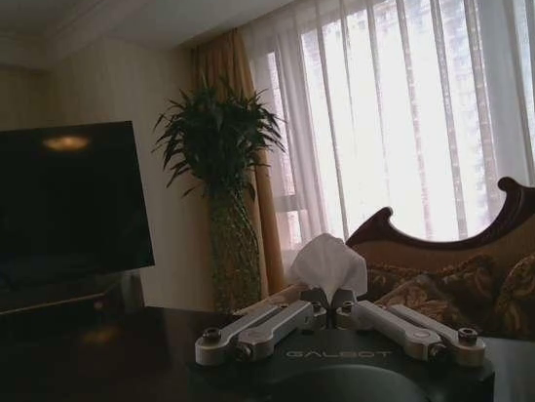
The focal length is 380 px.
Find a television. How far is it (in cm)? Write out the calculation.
Location: (72, 201)
Edges: (65, 127), (77, 278)
Span in the image = sqrt((77 - 65)^2 + (278 - 127)^2) = 151 px
Actual span: about 90.9 cm
Distance from the camera = focal length * actual span / span in the image = 380 * 90.9 / 151 = 228.8 cm
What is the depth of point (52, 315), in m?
2.148
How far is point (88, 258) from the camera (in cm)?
230.3
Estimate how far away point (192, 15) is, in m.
2.413
